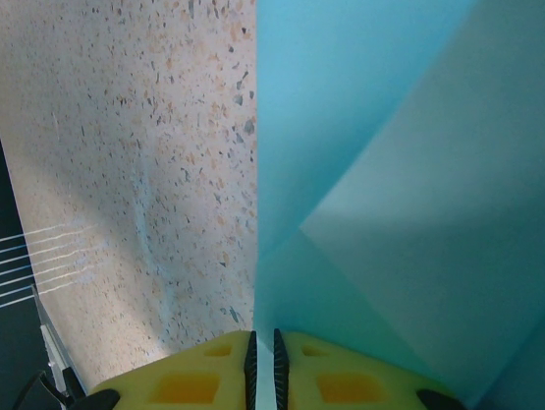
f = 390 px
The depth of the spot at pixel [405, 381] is 2.5 in.
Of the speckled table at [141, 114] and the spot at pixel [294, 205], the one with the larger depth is the speckled table at [141, 114].
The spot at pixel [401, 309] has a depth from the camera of 2.6 in.
